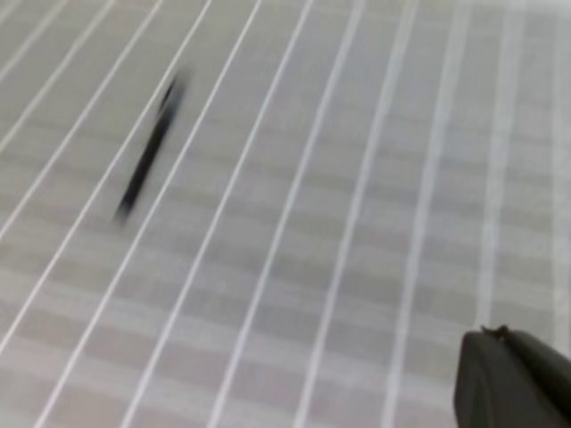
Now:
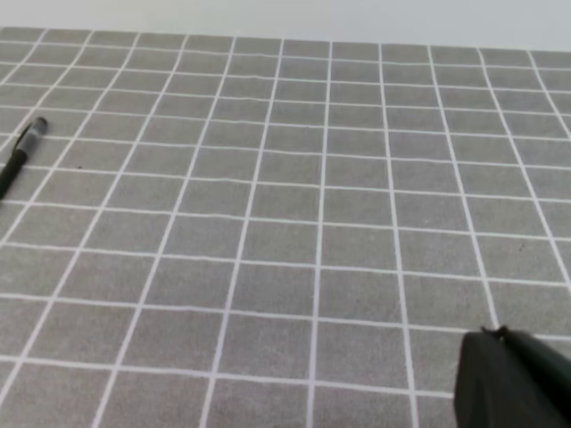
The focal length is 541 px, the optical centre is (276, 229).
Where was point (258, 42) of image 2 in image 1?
out of view
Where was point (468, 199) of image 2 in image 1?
out of view
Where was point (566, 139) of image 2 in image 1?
out of view
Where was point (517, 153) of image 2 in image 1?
out of view
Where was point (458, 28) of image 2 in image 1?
out of view
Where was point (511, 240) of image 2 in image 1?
out of view
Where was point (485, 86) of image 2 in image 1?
out of view
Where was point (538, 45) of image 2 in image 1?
out of view
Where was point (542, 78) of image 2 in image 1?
out of view
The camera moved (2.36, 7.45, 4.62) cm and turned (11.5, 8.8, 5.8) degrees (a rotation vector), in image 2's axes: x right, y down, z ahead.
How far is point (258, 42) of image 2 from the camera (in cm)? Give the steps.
Match in image 1: out of view, so can't triangulate
Depth by eye ≈ 62.2 cm
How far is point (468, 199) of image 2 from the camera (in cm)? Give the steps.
Match in image 1: out of view, so can't triangulate
Depth by eye ≈ 42.1 cm
